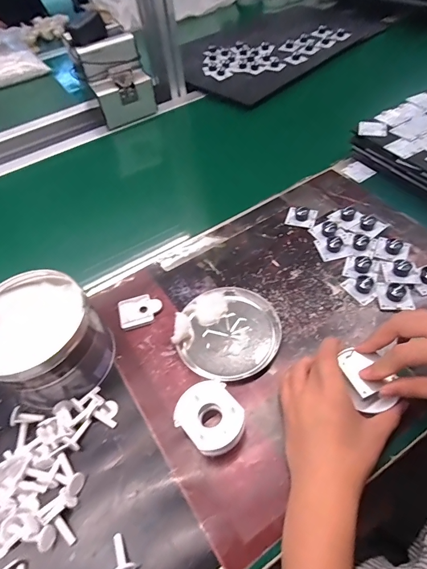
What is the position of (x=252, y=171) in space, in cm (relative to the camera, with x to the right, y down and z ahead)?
(12.7, -36.9, 117.2)

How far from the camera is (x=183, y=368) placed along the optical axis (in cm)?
43.2

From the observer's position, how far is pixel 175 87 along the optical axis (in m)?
0.860

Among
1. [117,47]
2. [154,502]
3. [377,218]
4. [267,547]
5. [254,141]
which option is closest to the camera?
[267,547]

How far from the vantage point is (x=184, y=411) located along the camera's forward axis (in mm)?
369

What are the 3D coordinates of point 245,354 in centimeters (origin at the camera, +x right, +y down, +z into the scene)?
(3.9, 8.5, 43.6)

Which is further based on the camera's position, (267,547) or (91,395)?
(91,395)

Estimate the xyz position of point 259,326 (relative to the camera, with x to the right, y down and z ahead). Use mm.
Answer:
(59, 54, 456)

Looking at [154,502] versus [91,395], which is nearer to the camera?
[154,502]

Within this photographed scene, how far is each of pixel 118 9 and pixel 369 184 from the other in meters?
1.045

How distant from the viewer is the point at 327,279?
19.44 inches

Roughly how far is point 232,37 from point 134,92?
77.1 centimetres

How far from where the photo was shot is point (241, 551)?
323 mm

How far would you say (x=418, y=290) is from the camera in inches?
18.40

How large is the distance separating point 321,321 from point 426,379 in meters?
0.142

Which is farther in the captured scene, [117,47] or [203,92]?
[203,92]

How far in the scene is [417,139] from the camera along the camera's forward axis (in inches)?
23.27

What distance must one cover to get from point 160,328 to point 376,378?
0.849 feet

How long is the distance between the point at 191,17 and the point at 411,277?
1.334m

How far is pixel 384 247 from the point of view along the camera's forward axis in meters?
0.506

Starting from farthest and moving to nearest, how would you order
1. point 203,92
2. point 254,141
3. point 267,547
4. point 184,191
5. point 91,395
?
point 184,191, point 254,141, point 203,92, point 91,395, point 267,547

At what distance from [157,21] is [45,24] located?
75.6cm

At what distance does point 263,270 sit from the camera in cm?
51.1
